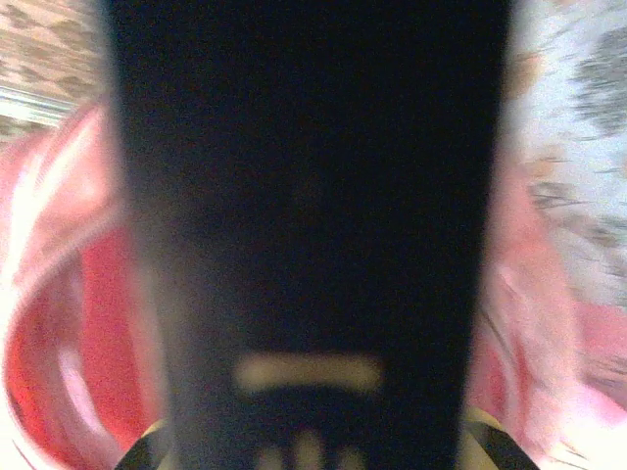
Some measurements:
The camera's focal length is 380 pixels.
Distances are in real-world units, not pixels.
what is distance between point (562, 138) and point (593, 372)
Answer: ~129 mm
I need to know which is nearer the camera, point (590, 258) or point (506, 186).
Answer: point (590, 258)
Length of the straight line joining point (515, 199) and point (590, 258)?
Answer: ~54 mm
